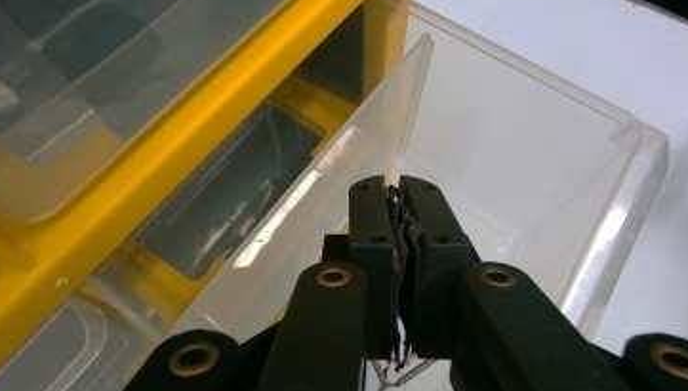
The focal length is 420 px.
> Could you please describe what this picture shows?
A black robotic gripper is held over an open clear plastic drawer beside a yellow-framed storage unit, with a pale surface around it.
> From where the camera stands, is point (563, 325) or point (378, 117) closer?
point (563, 325)
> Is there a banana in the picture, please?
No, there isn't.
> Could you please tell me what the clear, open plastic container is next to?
It is next to the yellow-framed storage unit.
> Say how far the drawer at (538, 132) is from point (530, 245). Give it in centimeters.
4.6
> Could you estimate how far the drawer at (538, 132) is from the camera? Give it in centimeters.
13.6
